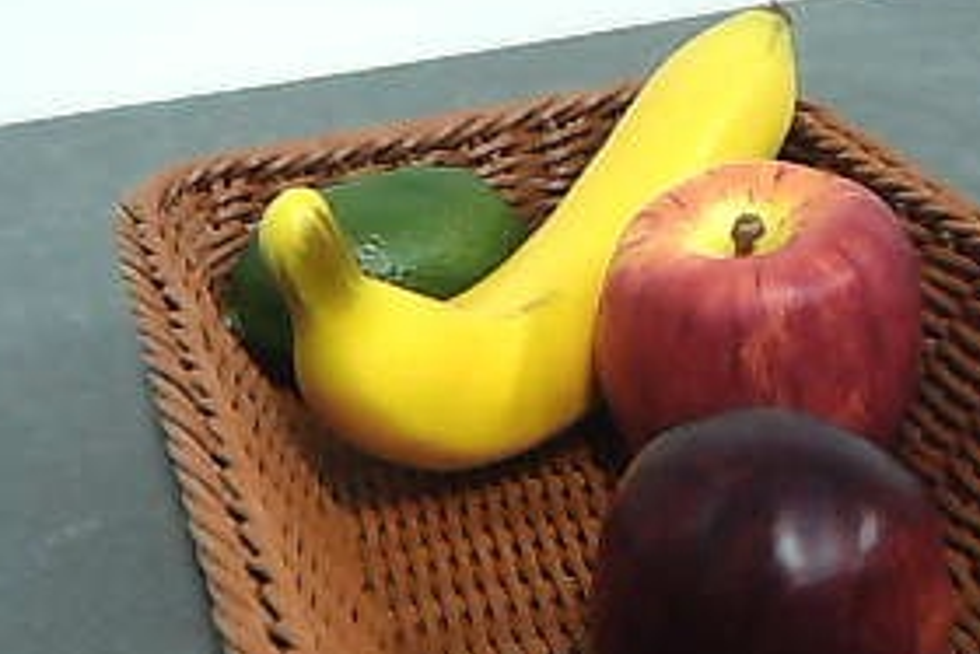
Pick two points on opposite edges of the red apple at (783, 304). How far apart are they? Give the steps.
True size ~ 6.6 cm
Endpoints: (603, 304), (922, 304)
Apparent size = 922 - 603 = 319 px
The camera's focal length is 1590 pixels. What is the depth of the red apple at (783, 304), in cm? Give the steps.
Distance from the camera = focal length * true size / apparent size = 1590 * 6.6 / 319 = 32.9 cm
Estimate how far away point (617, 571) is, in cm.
28.3
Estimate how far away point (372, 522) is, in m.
0.378
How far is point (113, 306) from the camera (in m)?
0.526
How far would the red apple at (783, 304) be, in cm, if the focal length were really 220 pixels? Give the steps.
Distance from the camera = focal length * true size / apparent size = 220 * 6.6 / 319 = 4.6 cm
